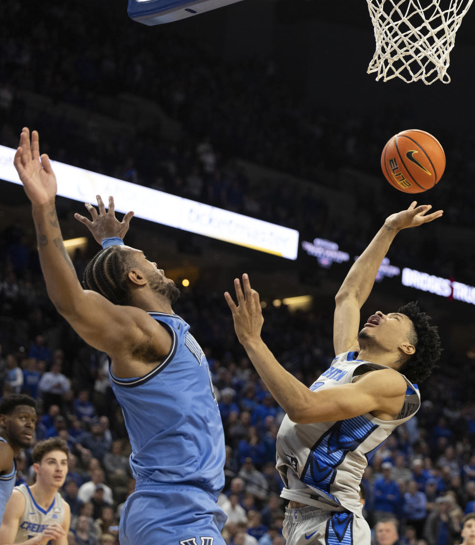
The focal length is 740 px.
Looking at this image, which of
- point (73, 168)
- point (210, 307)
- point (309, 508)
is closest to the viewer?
point (309, 508)

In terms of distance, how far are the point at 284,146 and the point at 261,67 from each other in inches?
134

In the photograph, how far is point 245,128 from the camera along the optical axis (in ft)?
60.5

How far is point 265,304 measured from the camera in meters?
20.4

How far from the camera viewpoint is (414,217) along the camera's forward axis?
3.95 m

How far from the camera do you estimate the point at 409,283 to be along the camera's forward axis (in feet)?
58.6

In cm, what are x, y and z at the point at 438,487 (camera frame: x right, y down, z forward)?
(319, 340, 1178)

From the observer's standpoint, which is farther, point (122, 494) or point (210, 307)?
point (210, 307)

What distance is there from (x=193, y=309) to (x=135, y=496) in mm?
12322

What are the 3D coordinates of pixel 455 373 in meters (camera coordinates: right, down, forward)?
(5.41, 2.50, 18.45)

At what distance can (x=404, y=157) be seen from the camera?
4.66 m

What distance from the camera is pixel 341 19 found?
22451mm

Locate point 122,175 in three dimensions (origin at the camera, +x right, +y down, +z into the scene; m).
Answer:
(-2.10, -1.79, 13.65)

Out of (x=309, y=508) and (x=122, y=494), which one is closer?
(x=309, y=508)

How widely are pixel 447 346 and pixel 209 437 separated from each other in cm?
2027

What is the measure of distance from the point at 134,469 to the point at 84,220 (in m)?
1.24

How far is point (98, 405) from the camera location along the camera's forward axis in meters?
10.8

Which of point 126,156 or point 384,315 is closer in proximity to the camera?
point 384,315

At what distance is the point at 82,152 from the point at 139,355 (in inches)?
449

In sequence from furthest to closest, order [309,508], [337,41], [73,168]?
1. [337,41]
2. [73,168]
3. [309,508]

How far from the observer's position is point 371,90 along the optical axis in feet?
76.2

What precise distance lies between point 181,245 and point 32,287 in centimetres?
381

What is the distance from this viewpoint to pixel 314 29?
23.2 m
